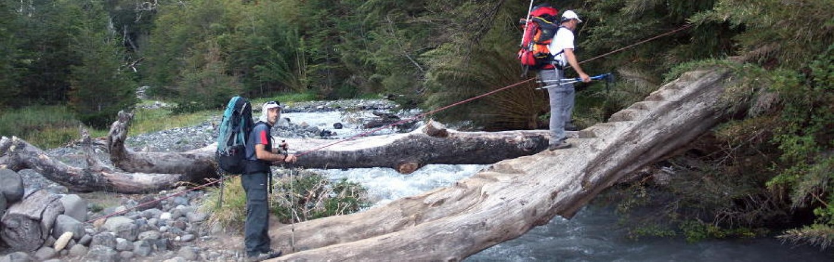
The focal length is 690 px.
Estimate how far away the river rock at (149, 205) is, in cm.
865.6
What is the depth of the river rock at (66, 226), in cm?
706.2
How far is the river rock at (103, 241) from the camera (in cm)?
692.2
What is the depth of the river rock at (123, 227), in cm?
725.4
